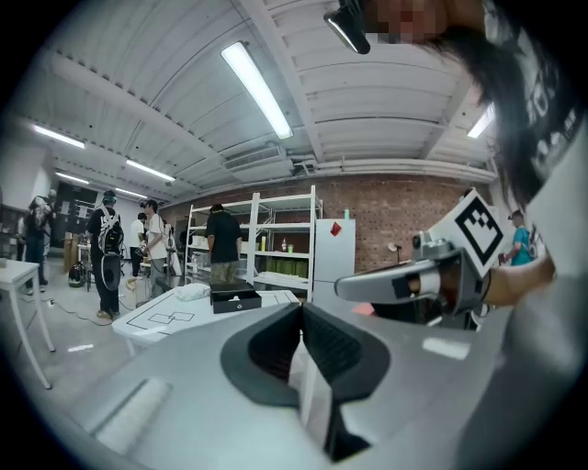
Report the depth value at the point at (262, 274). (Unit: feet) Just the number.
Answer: 7.1
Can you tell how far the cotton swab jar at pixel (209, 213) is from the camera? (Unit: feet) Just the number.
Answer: not in view
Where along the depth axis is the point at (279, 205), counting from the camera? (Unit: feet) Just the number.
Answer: 7.9
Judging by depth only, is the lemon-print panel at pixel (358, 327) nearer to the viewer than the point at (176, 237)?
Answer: not in this picture
